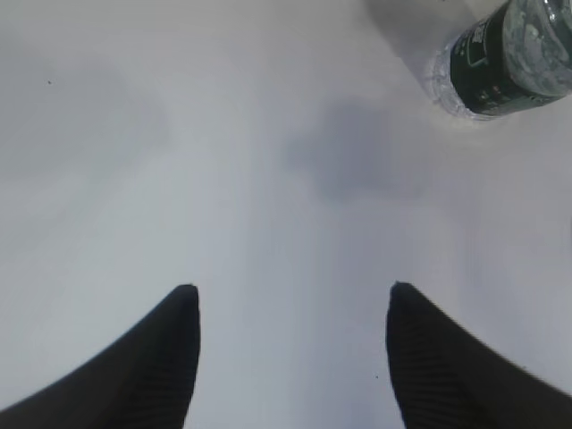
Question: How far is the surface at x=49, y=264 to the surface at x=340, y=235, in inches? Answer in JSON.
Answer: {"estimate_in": 6.9}

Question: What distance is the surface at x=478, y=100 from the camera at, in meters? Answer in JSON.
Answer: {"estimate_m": 0.252}

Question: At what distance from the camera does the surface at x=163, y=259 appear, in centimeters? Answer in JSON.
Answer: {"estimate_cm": 26.8}

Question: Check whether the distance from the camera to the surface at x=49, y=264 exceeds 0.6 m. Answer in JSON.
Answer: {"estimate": false}

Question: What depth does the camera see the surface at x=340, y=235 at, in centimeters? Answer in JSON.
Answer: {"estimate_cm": 28.3}

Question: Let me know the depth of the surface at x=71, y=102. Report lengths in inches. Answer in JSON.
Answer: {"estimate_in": 10.2}

